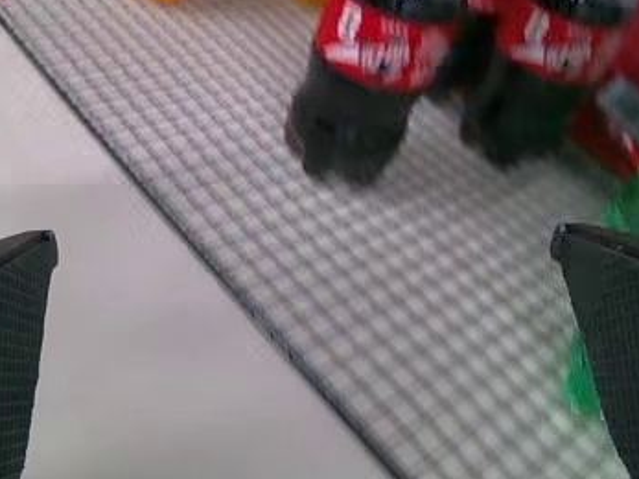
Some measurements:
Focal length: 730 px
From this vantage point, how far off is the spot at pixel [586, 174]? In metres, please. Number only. 0.465
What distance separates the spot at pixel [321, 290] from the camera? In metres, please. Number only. 0.324
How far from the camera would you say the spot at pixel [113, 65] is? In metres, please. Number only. 0.391
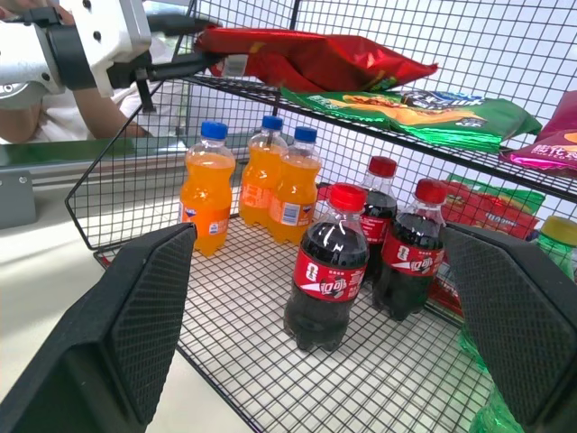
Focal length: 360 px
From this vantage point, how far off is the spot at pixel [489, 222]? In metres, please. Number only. 0.487
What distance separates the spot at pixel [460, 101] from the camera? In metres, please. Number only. 0.306
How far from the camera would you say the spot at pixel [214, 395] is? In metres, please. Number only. 0.272
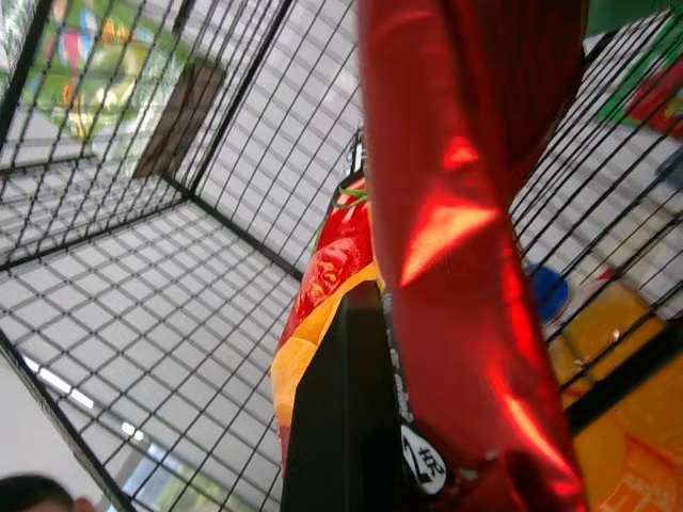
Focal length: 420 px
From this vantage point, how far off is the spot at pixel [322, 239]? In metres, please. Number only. 0.136
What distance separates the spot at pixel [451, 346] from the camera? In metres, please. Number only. 0.061
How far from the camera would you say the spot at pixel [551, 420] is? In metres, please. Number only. 0.053
